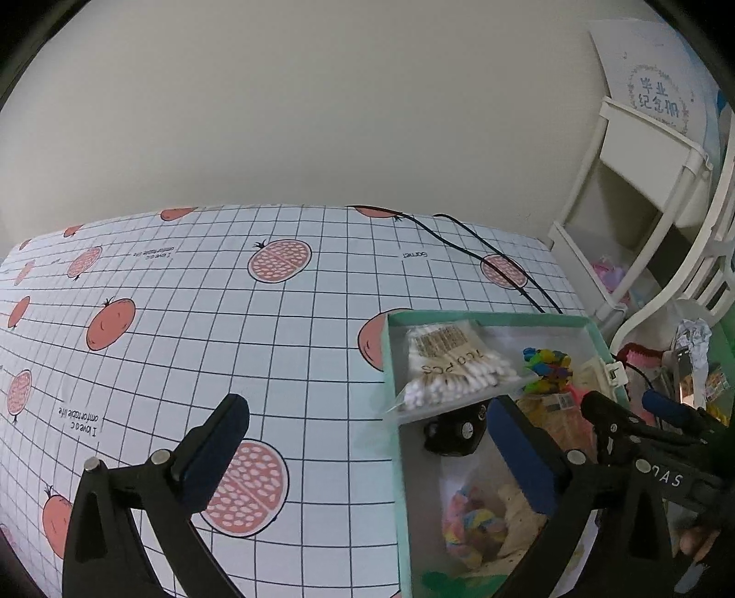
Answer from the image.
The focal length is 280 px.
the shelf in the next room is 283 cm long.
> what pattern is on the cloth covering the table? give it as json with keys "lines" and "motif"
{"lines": "black grid", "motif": "red fruit"}
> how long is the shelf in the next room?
283 cm
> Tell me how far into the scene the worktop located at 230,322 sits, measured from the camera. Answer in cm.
22.1
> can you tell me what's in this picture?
a gripper's black jaws reach over a patterned table, with a green-rimmed bin of small odds and ends on the right and a white rack behind it.
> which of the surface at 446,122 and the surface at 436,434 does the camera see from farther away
surface at 446,122
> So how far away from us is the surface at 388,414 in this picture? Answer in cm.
16.0
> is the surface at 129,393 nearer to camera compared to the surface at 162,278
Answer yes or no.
Yes
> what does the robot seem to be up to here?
probably sorting or picking up small items
